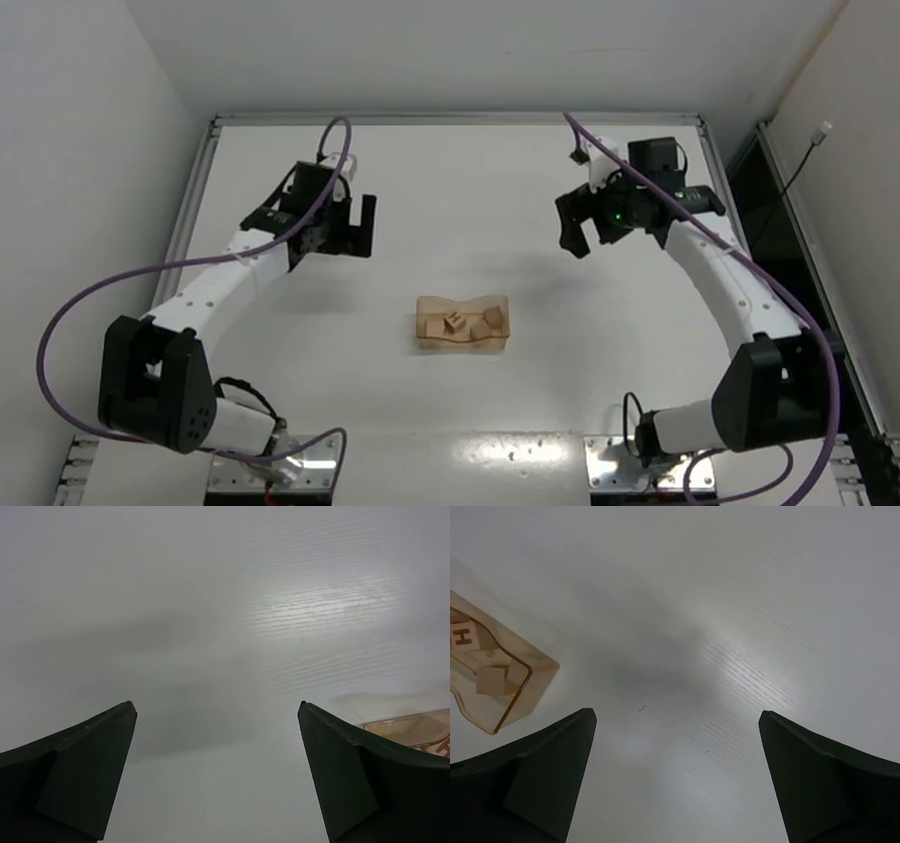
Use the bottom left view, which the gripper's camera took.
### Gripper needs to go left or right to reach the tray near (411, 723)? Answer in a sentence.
To line up with the tray near (411, 723), the gripper must shift right.

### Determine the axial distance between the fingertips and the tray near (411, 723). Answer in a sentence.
The gripper's remaining advance to be level with the tray near (411, 723) is 5.8 centimetres.

